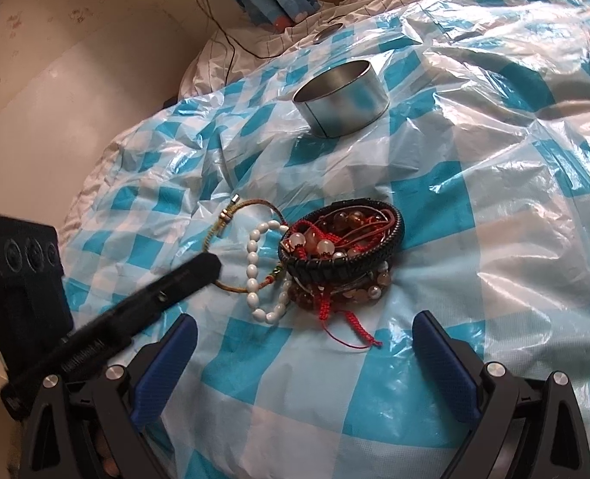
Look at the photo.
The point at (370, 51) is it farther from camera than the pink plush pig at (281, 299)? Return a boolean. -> Not in the image
Tell me the distance between the camera and the crinkled blue-and-white checked plastic sheet at (498, 221). Measure in metres. -> 0.109
Is the gap between the camera and the point at (138, 365) smaller than 0.046 m? Return a boolean. -> False
